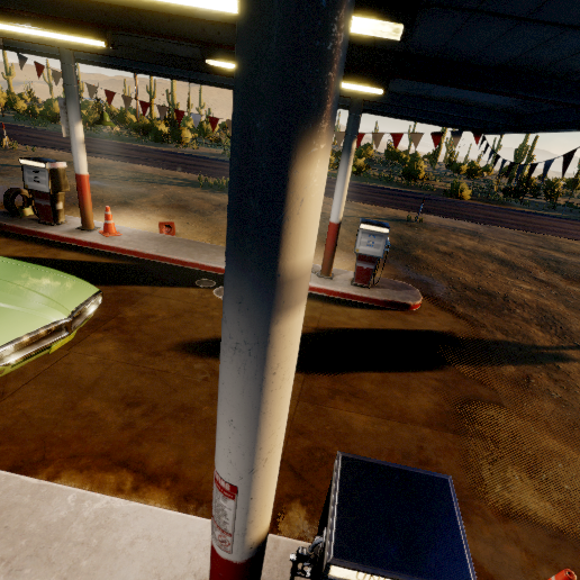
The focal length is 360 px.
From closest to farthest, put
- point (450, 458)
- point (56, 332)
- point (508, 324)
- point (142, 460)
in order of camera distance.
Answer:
1. point (142, 460)
2. point (450, 458)
3. point (56, 332)
4. point (508, 324)

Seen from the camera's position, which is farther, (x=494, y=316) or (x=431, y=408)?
(x=494, y=316)

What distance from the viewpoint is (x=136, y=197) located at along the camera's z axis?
1414 centimetres

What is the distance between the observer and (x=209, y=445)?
4.15 metres

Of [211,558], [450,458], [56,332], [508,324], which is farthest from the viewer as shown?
[508,324]

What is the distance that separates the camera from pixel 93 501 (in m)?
3.22

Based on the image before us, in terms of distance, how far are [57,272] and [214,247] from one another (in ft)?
15.0

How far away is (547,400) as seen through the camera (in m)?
5.69

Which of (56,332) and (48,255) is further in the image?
(48,255)

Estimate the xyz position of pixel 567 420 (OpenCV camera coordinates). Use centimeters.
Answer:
(439, 208, 527)

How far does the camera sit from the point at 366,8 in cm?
247

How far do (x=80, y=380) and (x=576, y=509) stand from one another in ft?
20.8

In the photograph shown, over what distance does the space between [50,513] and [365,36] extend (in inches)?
205

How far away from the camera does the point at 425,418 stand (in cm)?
494

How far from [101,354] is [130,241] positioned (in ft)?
15.5

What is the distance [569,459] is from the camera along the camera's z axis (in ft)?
14.9

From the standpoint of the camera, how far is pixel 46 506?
3.15 meters

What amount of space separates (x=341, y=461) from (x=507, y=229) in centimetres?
1902

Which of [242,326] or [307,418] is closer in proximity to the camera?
[242,326]

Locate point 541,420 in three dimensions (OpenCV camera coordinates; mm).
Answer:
(3917, 2044, 5217)

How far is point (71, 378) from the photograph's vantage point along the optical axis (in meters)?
4.93

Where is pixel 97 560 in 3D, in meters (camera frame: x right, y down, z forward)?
(-1.49, 2.10, 2.80)

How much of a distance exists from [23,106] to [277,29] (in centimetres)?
5118
